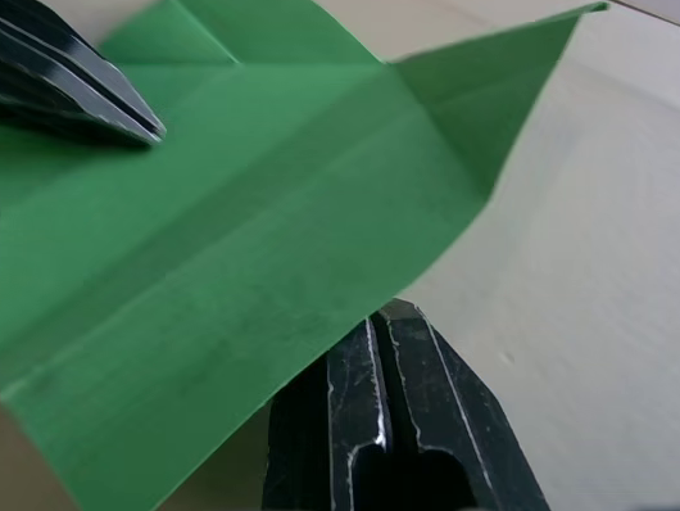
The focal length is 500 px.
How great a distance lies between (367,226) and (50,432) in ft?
0.220

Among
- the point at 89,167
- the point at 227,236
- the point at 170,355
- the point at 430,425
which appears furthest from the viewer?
the point at 89,167

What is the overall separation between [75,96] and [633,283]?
13.9 centimetres

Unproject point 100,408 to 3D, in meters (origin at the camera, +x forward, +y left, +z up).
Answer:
(0.080, 0.039, -0.025)

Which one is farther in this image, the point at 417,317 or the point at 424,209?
the point at 424,209

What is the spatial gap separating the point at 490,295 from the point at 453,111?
0.052 m

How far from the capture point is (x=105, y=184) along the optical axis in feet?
0.424

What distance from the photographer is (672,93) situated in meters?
0.149

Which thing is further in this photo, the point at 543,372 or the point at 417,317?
the point at 543,372

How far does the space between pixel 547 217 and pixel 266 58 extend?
3.75 inches

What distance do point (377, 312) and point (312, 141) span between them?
6.4 centimetres

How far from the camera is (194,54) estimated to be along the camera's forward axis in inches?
6.23

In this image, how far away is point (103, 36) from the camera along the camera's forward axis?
16.2 cm

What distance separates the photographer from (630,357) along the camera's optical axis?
0.102 meters

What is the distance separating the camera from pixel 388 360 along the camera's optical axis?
70 millimetres

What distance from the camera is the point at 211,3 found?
17.1 cm

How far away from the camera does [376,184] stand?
11.3 cm

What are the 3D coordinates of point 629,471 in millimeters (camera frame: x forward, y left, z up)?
(89, -51, -38)

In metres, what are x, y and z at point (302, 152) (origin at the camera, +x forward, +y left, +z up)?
(0.124, 0.009, 0.026)

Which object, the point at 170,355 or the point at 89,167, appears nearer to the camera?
the point at 170,355

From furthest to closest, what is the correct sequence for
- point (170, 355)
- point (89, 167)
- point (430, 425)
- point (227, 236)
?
point (89, 167), point (227, 236), point (170, 355), point (430, 425)

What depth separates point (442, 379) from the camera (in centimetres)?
6.8
